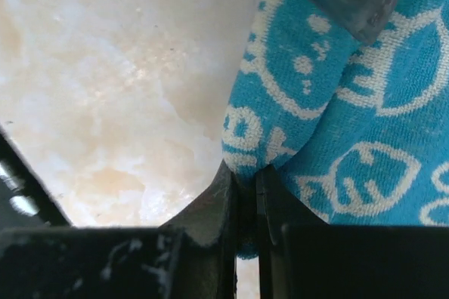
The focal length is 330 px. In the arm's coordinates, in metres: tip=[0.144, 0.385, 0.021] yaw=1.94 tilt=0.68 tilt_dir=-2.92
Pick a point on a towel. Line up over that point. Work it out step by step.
Towel: pixel (415, 128)
Spot straight below the gripper: (250, 159)
Gap right in the picture ~ 0.071 m
Gap up in the picture ~ 0.018 m
Picture right, in the arm's axes = (cos(yaw), sin(yaw)) = (cos(1.94), sin(1.94)) = (-0.361, 0.933)
Picture up, in the arm's axes = (-sin(yaw), cos(yaw)) = (-0.933, -0.361)
Move = gap right * picture right + gap up * picture up = 0.071 * (-0.361, 0.933) + 0.018 * (-0.933, -0.361) = (-0.042, 0.060) m
New position = tip + move = (0.144, 0.385) + (-0.042, 0.060) = (0.102, 0.445) m
Distance to move = sqrt((-0.042)**2 + 0.060**2) = 0.073 m
Already lined up (within 0.02 m)? 0.073 >= 0.02, so no
